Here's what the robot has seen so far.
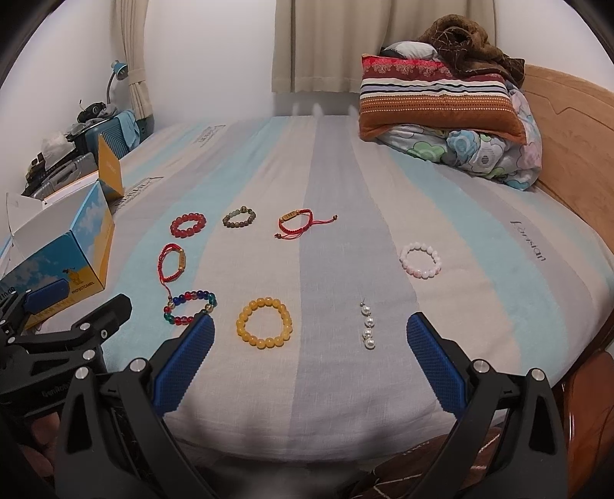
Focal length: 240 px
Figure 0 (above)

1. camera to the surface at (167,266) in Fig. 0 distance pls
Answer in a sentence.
Relative to the camera, the surface at (167,266) in Fig. 0 sits at a depth of 0.315 m.
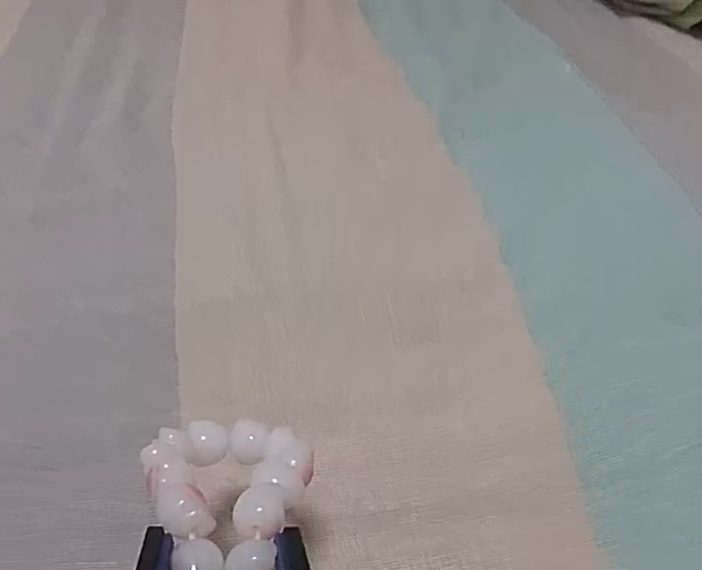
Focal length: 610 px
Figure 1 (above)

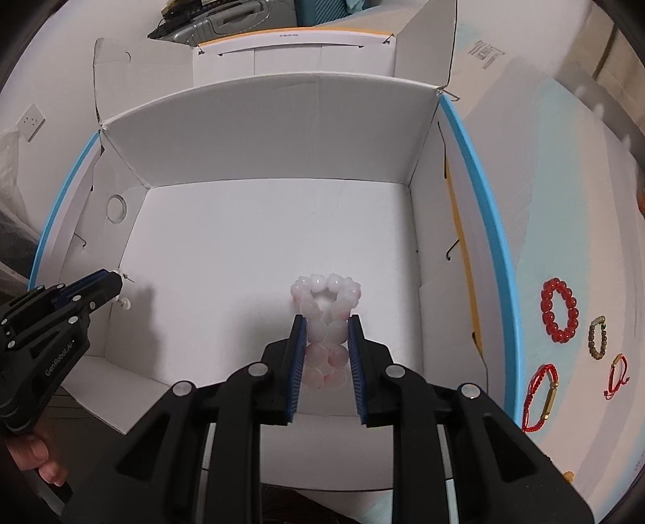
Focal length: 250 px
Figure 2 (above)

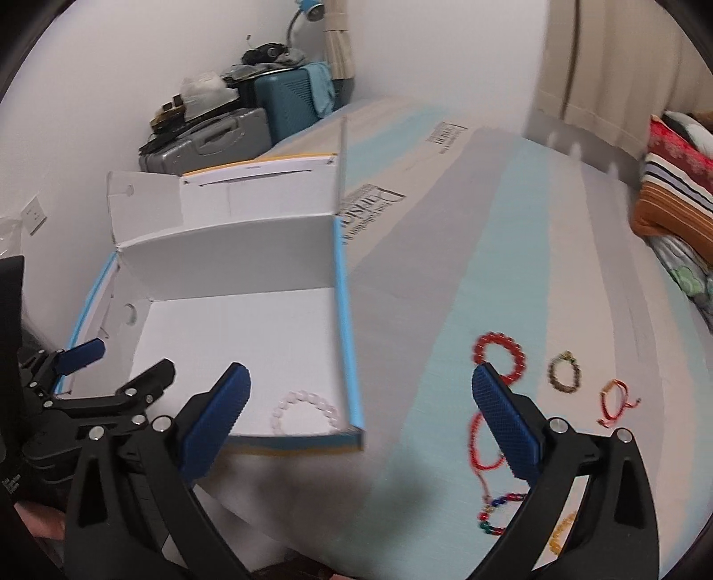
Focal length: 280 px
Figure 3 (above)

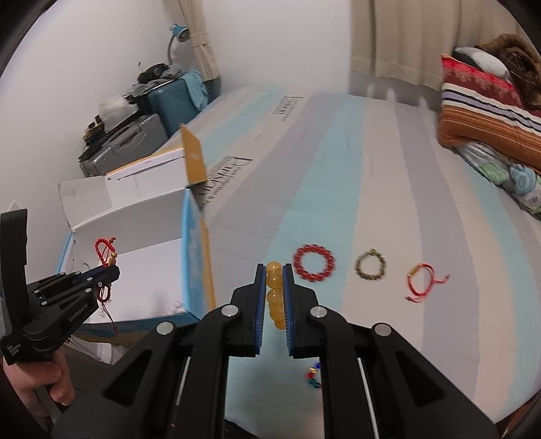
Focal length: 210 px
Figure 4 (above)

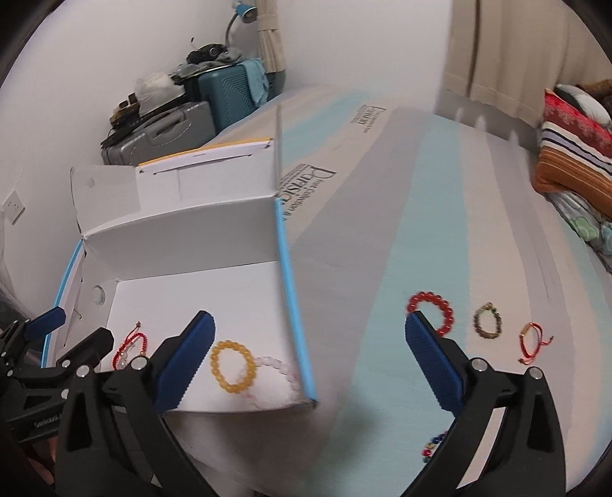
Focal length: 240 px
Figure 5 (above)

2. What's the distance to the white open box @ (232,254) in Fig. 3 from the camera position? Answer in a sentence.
The white open box @ (232,254) in Fig. 3 sits 0.320 m from the camera.
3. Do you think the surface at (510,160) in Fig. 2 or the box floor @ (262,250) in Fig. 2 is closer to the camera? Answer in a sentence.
Of the surface at (510,160) in Fig. 2 and the box floor @ (262,250) in Fig. 2, the shallower in depth is the box floor @ (262,250) in Fig. 2.
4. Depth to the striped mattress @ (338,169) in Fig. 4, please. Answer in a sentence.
Measured from the camera, the striped mattress @ (338,169) in Fig. 4 is 0.547 m away.
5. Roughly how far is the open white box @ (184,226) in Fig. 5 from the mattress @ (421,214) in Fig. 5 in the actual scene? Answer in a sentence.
Between the open white box @ (184,226) in Fig. 5 and the mattress @ (421,214) in Fig. 5, the distance is 0.432 m.
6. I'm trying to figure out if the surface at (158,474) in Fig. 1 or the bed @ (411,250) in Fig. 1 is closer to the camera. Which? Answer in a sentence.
Comparing how far the surface at (158,474) in Fig. 1 and the bed @ (411,250) in Fig. 1 are from the camera, the nearer is the surface at (158,474) in Fig. 1.
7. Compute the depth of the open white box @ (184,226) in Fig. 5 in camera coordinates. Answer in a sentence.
By my estimate, the open white box @ (184,226) in Fig. 5 is 0.282 m from the camera.
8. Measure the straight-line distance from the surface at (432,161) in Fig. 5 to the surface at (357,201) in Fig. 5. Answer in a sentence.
The distance separating the surface at (432,161) in Fig. 5 and the surface at (357,201) in Fig. 5 is roughly 0.343 m.
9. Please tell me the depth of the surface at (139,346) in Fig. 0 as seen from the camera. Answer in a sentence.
The distance from the camera to the surface at (139,346) in Fig. 0 is 0.212 m.
